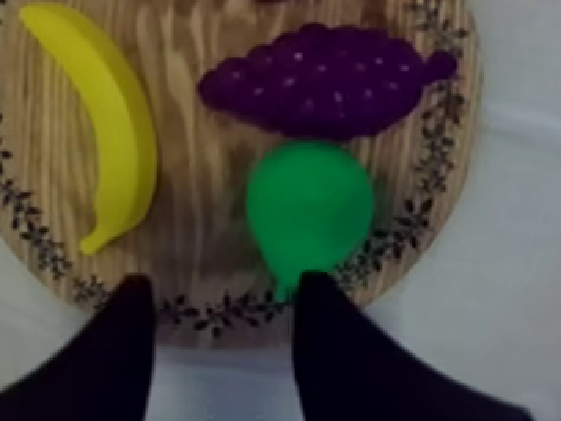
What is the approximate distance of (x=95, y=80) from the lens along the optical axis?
0.324m

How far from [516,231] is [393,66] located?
0.144m

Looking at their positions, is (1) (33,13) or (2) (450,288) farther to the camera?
(2) (450,288)

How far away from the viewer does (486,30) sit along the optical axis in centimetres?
34.6

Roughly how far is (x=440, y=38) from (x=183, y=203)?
0.188 metres

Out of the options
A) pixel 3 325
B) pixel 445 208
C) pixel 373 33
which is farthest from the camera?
pixel 3 325

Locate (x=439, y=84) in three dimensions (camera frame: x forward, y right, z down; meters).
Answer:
(0.349, 0.096, -0.074)

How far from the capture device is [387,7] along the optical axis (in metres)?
0.344

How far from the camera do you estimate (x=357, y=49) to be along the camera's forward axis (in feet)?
0.986

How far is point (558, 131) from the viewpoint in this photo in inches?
13.95

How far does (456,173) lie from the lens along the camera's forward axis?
35.3 centimetres

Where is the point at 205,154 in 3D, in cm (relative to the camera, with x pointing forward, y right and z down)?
(37.2, -4.6, -3.4)

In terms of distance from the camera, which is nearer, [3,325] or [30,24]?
[30,24]

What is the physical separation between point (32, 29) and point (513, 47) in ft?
0.966

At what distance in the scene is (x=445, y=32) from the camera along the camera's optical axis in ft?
1.115

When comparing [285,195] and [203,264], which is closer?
[285,195]

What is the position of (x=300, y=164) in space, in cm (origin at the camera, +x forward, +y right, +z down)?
(31.7, 1.1, -2.4)

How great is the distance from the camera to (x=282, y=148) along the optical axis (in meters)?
0.328

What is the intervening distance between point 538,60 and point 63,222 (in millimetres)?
319

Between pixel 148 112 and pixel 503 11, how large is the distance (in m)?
0.230

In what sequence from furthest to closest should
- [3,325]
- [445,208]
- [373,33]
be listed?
[3,325], [445,208], [373,33]

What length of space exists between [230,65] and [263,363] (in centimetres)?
19.6

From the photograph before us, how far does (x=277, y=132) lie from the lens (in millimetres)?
366
